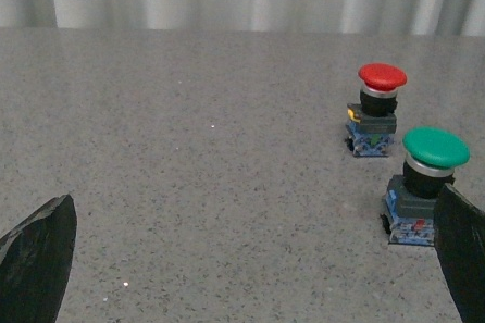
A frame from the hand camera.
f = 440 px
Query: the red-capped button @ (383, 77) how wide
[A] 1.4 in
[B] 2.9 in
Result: A
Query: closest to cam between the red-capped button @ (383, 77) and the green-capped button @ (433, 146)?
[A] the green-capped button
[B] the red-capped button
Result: A
